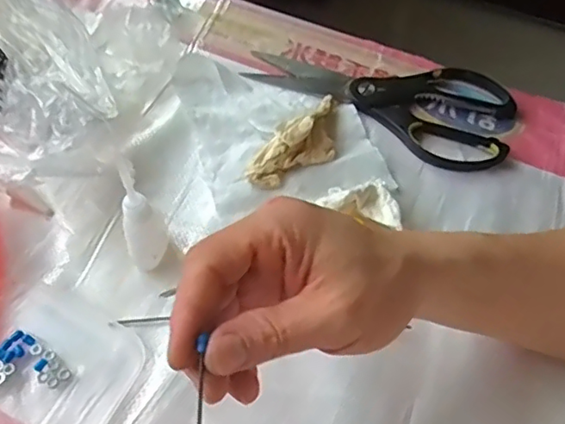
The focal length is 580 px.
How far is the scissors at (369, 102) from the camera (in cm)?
47.6
